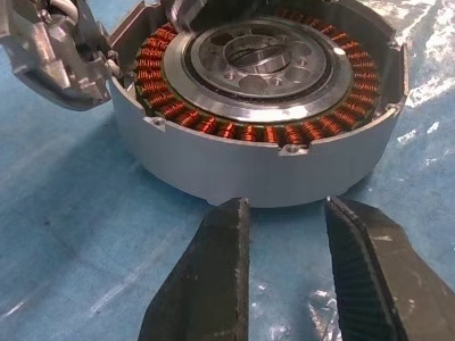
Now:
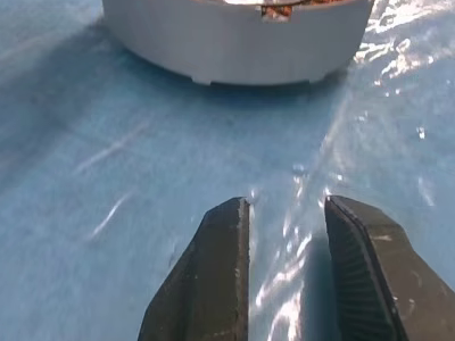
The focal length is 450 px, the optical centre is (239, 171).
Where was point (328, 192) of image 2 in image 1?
hidden
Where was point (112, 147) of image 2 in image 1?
[126, 281]
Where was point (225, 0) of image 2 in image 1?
[239, 119]
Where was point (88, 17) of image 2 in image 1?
[102, 112]
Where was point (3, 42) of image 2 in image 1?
[17, 150]
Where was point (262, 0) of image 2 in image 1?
[279, 116]
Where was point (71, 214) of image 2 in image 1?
out of view
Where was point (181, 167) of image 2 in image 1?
hidden
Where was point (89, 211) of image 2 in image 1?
out of view
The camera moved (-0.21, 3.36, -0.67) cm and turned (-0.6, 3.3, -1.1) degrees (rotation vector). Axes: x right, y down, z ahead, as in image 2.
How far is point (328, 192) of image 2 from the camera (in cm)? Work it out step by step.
Match in image 1: hidden, so can't triangulate
Estimated depth ≈ 12.1 cm
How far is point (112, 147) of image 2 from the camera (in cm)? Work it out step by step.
Match in image 1: (126, 281)
Lens distortion: small
Corrected for the turn = (126, 281) rotated by (0.6, -3.3, 1.1) degrees = (96, 275)
Disparity in y = 275 - 147 = 128 px
Pixels from centre = 275 - 171 = 104 px
Depth = (focal length * move down - pixels from centre * move ahead) / disparity = (450 * 3.36 - 104 * (-0.67)) / 128 = (1512 - (-69.68)) / 128 = 1581.68 / 128 = 12.4 cm
